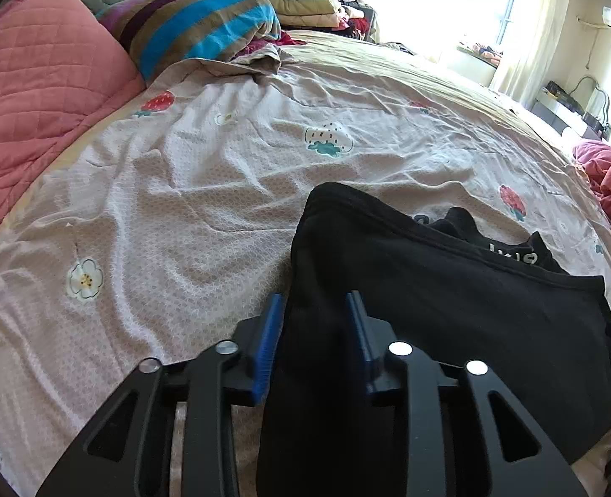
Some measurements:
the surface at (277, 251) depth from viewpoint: 17.9 cm.
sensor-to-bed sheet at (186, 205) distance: 19.0 cm.
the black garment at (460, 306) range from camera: 13.6 cm.
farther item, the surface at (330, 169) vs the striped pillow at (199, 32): The striped pillow at (199, 32).
